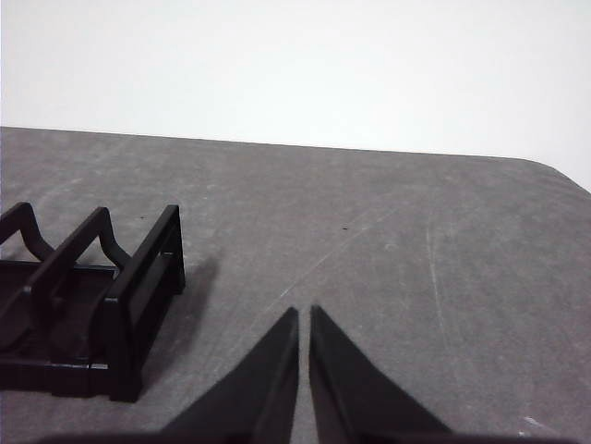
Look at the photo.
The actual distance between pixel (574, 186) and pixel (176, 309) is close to 614 millimeters.
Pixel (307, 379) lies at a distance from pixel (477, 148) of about 583 millimeters.
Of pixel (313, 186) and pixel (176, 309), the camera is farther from pixel (313, 186).
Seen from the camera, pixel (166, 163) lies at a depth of 608 millimeters.
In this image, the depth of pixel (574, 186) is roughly 640 millimeters.
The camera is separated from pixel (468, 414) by 263 millimeters.
